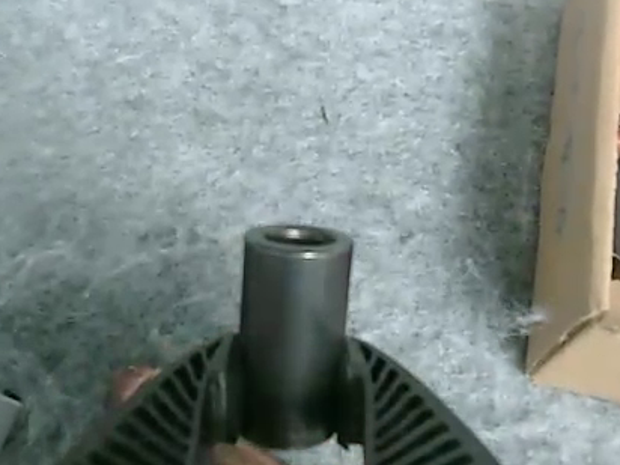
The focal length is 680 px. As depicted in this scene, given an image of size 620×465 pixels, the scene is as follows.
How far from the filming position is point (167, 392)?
104 millimetres

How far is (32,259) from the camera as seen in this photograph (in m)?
0.199

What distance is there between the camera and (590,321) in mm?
144

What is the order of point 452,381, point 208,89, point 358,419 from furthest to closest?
point 208,89 > point 452,381 > point 358,419

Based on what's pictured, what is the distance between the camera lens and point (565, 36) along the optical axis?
23.0cm

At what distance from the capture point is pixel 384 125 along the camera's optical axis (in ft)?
0.731

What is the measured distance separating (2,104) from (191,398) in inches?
6.39

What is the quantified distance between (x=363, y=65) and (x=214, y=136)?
5.8 cm

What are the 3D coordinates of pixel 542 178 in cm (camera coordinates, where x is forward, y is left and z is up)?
(21.3, -7.3, 1.7)

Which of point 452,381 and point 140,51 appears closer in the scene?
point 452,381

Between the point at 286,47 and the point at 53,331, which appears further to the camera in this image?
the point at 286,47

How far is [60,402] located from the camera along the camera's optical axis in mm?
180

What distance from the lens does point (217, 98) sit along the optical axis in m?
0.227

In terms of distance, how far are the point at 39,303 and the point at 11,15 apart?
11.4cm

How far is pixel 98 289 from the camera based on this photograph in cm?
19.5

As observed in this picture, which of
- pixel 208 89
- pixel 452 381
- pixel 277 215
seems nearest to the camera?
pixel 452 381

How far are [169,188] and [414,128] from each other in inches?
3.21

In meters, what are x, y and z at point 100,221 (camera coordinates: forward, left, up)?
(0.205, 0.063, 0.003)

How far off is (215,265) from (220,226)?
0.043ft

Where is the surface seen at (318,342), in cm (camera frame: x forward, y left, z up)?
(11.2, -0.1, -1.8)

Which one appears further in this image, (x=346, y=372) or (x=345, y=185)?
(x=345, y=185)

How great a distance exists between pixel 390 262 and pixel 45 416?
0.334ft

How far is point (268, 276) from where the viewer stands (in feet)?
0.355
